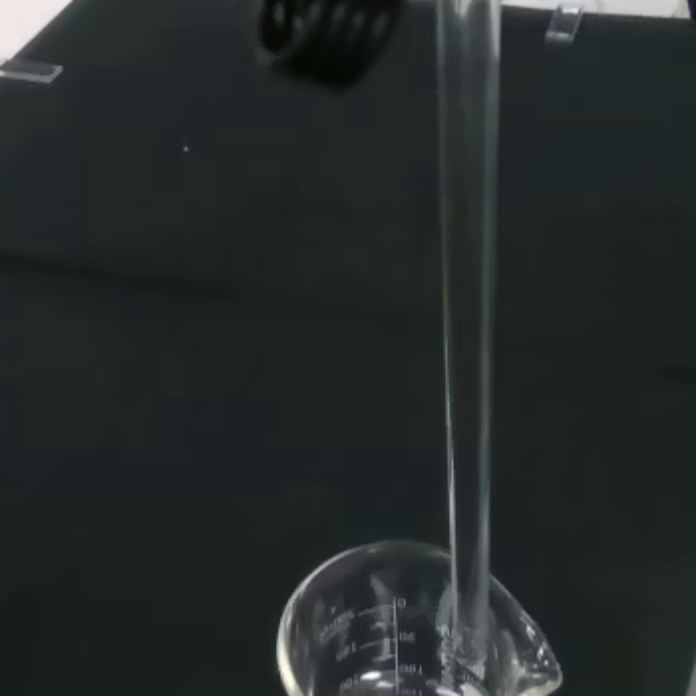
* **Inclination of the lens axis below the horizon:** 42 degrees
